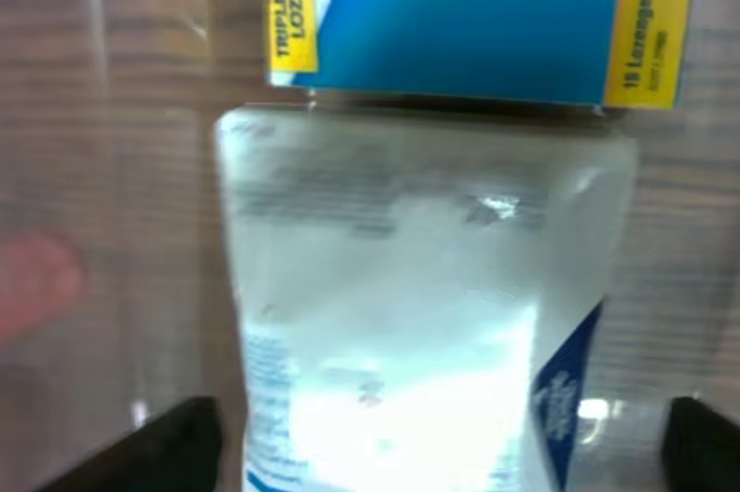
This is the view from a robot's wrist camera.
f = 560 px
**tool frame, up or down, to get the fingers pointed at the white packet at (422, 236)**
up

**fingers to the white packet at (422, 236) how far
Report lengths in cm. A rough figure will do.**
3 centimeters

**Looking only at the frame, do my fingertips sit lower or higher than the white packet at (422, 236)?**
lower

